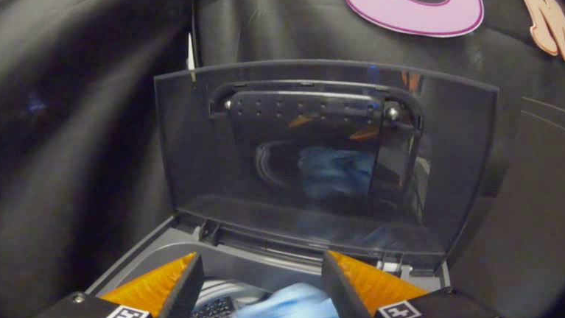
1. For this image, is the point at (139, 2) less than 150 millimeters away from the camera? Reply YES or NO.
NO
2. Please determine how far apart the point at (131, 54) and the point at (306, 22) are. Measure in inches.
13 inches
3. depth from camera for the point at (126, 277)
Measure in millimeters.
182 millimeters
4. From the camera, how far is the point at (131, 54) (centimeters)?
33 centimeters
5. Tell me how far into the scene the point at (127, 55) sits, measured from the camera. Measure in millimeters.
325 millimeters
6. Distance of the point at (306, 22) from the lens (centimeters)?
38 centimeters
